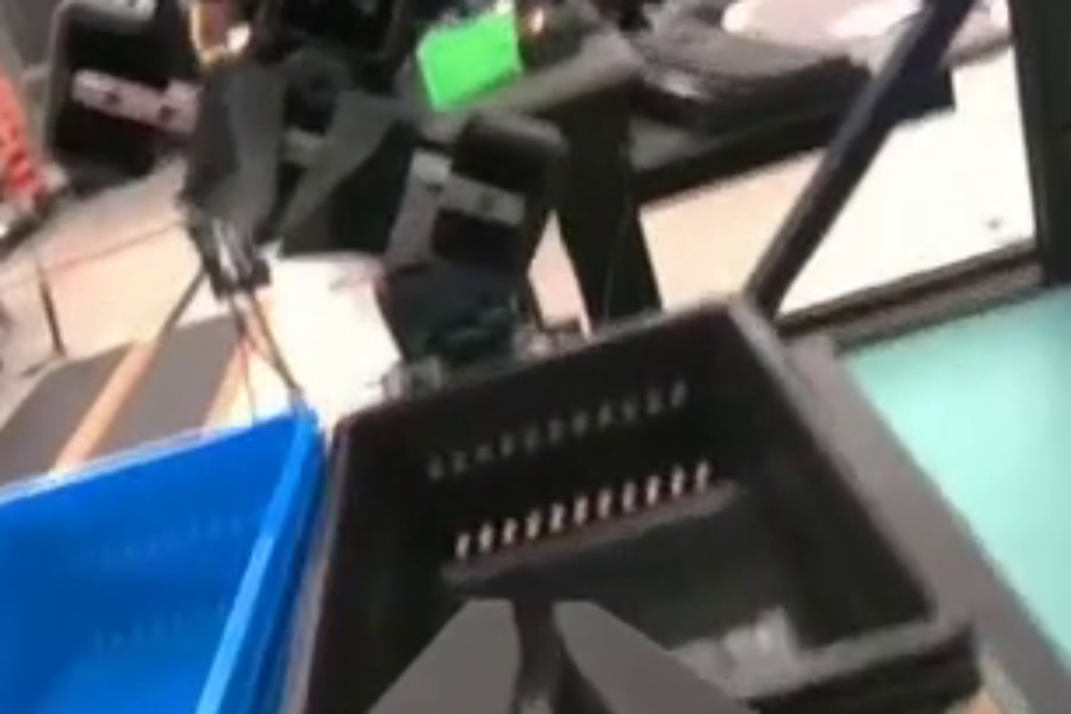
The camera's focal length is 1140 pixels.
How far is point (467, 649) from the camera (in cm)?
9.3
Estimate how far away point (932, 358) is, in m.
0.657
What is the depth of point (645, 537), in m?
0.318
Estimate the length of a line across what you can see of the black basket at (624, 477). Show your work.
Real span ≈ 12.9 cm
Edges: (318, 538), (909, 561)
Span in the image = √((909 − 318)² + (561 − 538)²) = 591 px
